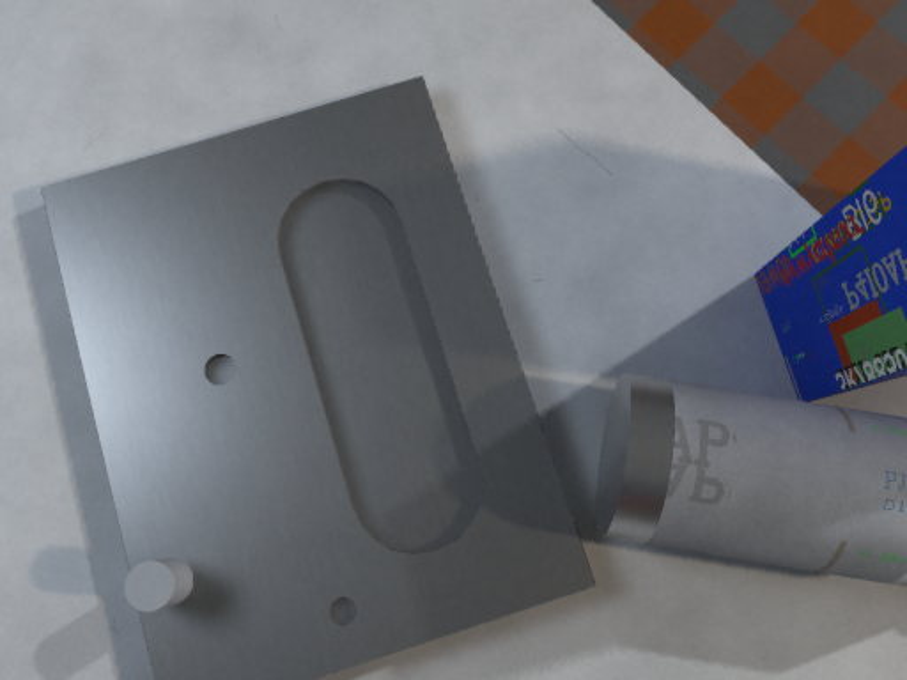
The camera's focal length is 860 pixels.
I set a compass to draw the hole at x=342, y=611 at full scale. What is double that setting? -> about 10 millimeters
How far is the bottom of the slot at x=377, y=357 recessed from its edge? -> about 6 millimeters
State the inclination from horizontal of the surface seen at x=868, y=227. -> about 90 degrees
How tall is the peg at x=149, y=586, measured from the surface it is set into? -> about 23 millimeters
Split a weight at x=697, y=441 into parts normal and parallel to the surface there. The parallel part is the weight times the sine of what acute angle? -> about 11 degrees
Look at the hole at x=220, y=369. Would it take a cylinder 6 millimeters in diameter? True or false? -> true
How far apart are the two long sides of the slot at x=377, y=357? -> about 51 millimeters
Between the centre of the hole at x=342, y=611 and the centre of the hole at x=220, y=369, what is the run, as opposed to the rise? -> about 104 millimeters
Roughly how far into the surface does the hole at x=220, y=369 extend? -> about 5 millimeters
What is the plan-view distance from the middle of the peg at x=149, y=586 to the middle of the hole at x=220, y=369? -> about 82 millimeters
